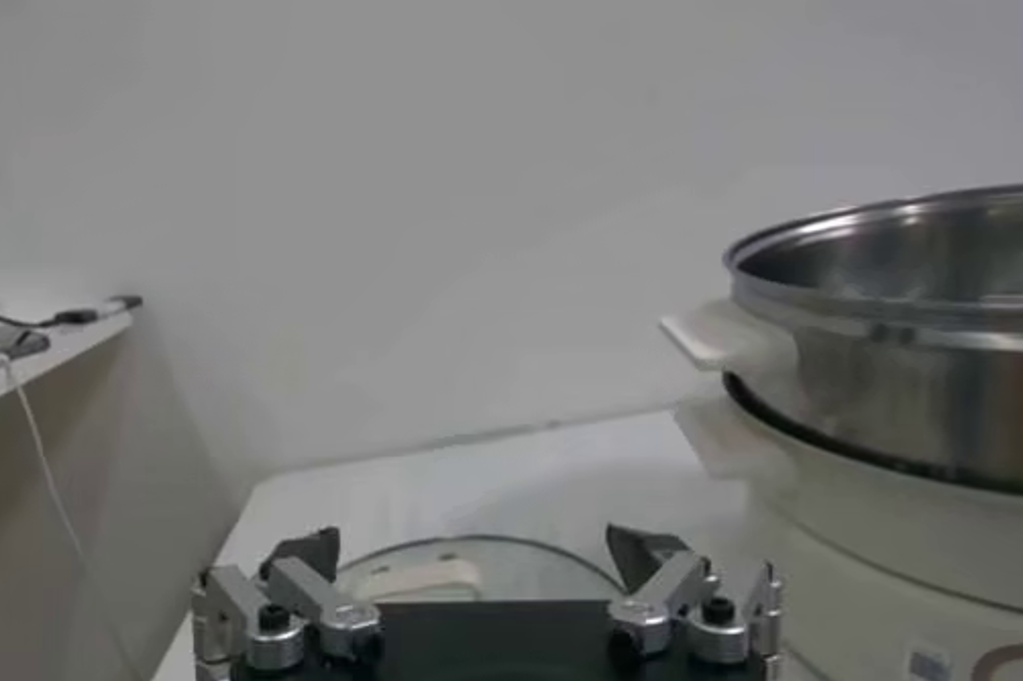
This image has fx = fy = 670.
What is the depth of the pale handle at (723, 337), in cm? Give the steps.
Physical size ≈ 6.1 cm
Endpoints: (669, 337), (791, 337)
Size in the image = 791 − 669 = 122 px
Distance from the camera = focal length × physical size / size in the image = 670 × 6.1 / 122 = 33.5 cm
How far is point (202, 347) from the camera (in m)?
0.730
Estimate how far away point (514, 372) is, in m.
0.731
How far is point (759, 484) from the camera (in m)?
0.339
